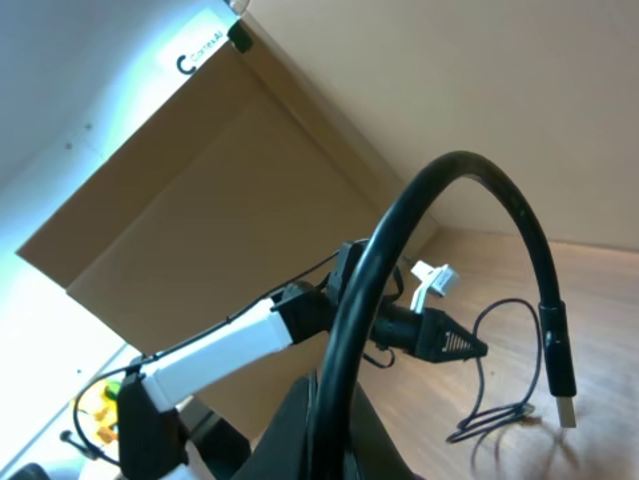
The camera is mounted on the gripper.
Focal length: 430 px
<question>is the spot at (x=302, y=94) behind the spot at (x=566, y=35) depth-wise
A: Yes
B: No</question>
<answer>A: Yes</answer>
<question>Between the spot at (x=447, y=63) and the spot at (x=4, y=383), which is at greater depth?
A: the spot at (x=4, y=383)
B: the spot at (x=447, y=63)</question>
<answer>A: the spot at (x=4, y=383)</answer>
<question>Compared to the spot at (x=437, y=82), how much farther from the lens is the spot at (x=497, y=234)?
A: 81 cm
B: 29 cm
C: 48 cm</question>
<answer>B: 29 cm</answer>
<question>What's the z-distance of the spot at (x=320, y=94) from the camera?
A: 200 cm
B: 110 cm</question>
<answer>B: 110 cm</answer>
